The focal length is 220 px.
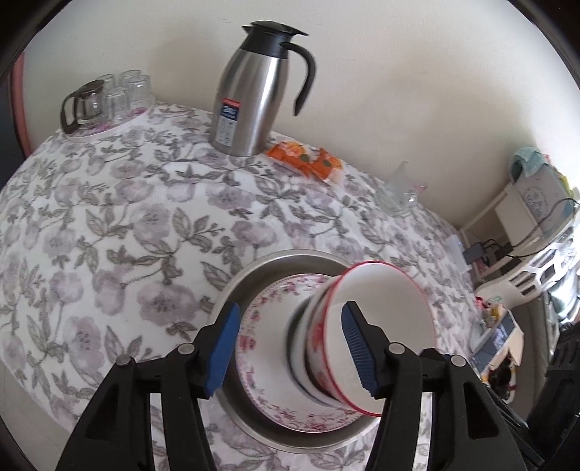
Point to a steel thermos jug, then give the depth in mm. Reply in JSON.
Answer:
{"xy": [257, 90], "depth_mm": 304}

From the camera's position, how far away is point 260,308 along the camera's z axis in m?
0.225

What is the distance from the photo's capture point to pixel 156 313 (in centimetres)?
22.2

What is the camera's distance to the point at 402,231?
456mm

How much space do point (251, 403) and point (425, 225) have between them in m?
0.585

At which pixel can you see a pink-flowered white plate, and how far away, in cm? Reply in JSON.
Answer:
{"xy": [268, 362], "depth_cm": 21.2}

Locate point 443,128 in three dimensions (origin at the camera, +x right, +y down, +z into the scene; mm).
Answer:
(408, -318, 418)

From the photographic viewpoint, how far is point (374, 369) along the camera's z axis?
6.8 centimetres

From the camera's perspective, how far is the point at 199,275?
26.7 centimetres

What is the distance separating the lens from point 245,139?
381 millimetres

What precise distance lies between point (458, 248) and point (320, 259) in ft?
1.623

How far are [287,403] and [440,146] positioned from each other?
2.191 ft

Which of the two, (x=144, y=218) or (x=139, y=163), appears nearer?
(x=144, y=218)

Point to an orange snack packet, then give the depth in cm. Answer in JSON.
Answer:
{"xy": [308, 159], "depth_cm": 42.2}

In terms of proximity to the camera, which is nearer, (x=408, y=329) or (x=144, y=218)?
(x=408, y=329)

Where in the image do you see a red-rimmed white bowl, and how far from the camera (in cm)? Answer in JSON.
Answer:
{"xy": [392, 326], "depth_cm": 17.4}

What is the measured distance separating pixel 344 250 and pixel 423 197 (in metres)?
0.440

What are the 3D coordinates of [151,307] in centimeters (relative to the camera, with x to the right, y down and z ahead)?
(-16.4, 6.9, 22.3)

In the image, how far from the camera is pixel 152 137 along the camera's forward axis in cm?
36.2

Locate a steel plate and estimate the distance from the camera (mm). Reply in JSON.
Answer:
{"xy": [286, 262], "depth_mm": 254}

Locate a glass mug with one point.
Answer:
(398,191)

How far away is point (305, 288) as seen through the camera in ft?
0.851

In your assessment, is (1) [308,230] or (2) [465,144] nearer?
(1) [308,230]
